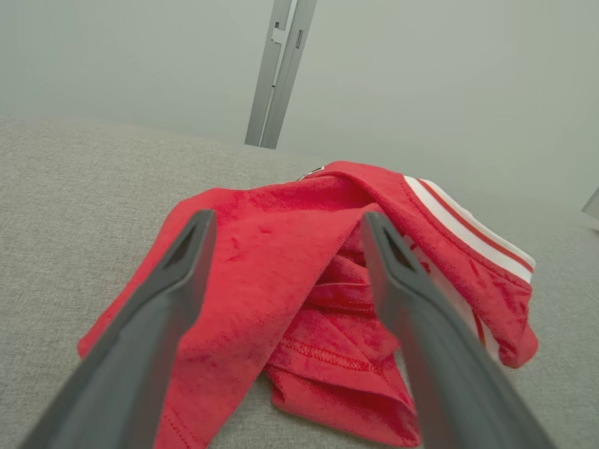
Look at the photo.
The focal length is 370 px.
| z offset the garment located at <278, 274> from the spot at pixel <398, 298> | 10.9 cm |
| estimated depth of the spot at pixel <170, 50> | 67.2 cm |
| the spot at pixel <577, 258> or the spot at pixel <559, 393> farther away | the spot at pixel <577, 258> |
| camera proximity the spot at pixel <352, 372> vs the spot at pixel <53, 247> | the spot at pixel <352, 372> |
